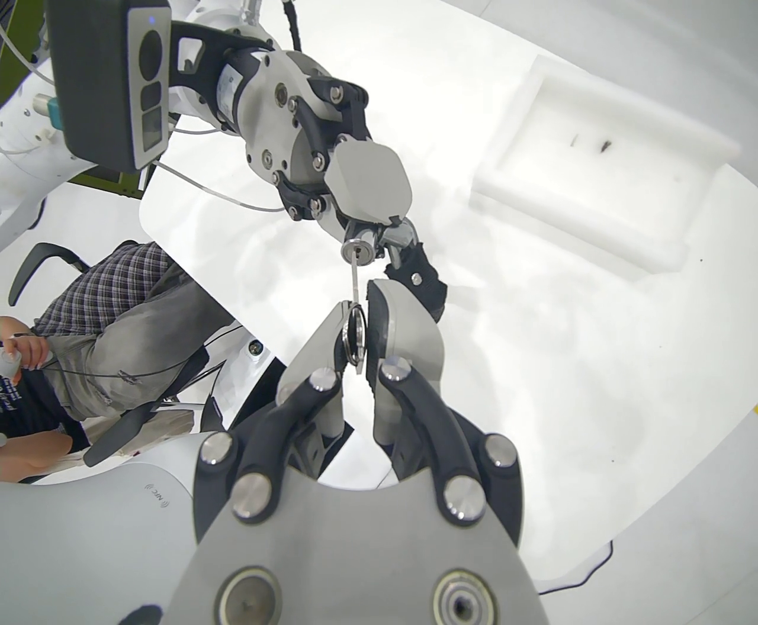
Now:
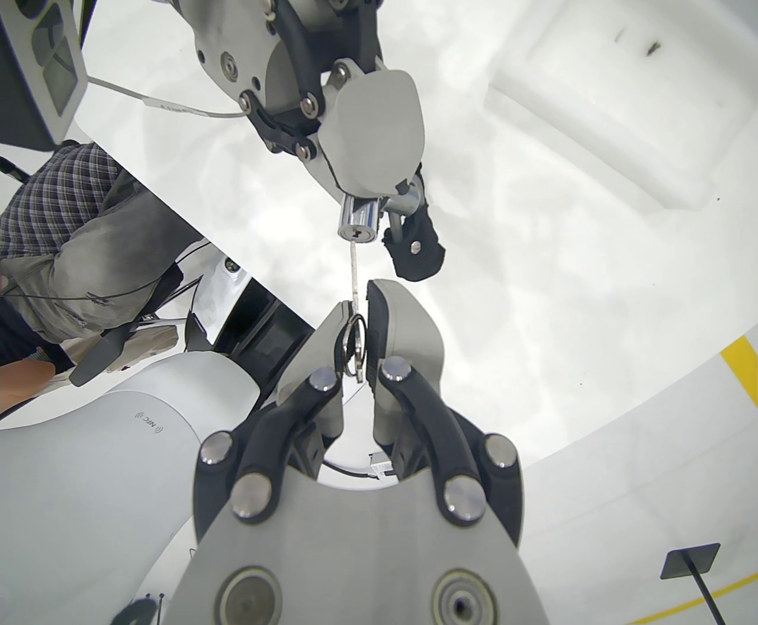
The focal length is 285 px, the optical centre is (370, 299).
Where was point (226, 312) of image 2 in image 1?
[244, 395]
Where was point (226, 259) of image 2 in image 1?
[251, 342]
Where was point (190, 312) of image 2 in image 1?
[210, 396]
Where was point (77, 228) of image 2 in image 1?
[123, 312]
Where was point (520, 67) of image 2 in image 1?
[493, 174]
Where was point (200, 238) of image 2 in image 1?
[230, 321]
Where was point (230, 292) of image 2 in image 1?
[250, 375]
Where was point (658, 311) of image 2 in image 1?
[671, 374]
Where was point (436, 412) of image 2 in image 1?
on the gripper
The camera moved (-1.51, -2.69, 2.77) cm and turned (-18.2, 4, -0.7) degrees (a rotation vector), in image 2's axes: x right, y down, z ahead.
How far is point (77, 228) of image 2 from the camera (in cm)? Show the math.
In image 1: (123, 312)
Lens distortion: too large to triangulate
Depth ≈ 60.0 cm
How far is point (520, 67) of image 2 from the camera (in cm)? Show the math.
In image 1: (493, 174)
Lens distortion: too large to triangulate
Depth ≈ 26.1 cm
